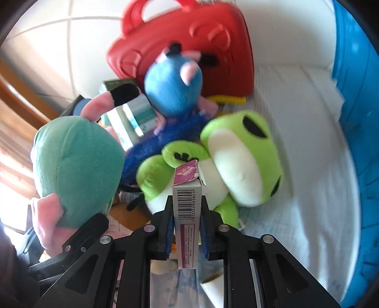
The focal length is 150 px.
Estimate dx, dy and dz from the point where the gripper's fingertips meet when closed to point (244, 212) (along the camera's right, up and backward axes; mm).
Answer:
(111, -62, -126)

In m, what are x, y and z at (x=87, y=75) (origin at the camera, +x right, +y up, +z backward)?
(-0.377, 0.325, -0.389)

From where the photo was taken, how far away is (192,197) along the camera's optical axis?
3.26 inches

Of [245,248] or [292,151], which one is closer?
[245,248]

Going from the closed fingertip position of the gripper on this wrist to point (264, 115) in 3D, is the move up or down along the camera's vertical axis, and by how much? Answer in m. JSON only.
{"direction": "up", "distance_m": 0.150}

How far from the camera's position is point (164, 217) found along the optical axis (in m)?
0.082

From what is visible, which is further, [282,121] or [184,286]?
[282,121]

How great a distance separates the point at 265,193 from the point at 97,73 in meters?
0.615

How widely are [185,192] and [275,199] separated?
0.796ft

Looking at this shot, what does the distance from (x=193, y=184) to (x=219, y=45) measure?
1.023 feet

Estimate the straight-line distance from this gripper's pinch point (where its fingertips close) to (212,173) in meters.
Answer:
0.079

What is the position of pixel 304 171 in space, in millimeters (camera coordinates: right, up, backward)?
(249, -22, -235)

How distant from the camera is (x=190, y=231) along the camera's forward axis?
9.0 cm

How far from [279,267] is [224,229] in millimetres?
38

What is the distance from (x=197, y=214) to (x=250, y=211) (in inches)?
8.34

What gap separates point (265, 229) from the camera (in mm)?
226

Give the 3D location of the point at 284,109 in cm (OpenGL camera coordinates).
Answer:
(25.6, 13.6, -30.5)

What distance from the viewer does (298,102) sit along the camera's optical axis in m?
0.296

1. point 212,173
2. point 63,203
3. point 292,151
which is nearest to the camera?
point 63,203

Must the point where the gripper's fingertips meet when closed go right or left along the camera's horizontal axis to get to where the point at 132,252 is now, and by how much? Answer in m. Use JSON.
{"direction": "left", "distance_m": 0.024}

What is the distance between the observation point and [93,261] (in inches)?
1.76

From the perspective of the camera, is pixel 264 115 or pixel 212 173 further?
pixel 264 115

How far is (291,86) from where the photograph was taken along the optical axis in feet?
1.061

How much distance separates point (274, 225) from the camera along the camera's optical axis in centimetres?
22.3

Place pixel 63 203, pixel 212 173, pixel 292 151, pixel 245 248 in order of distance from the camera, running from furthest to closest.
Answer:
1. pixel 292 151
2. pixel 212 173
3. pixel 63 203
4. pixel 245 248

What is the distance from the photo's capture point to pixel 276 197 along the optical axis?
24.1 centimetres

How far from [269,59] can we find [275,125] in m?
0.234
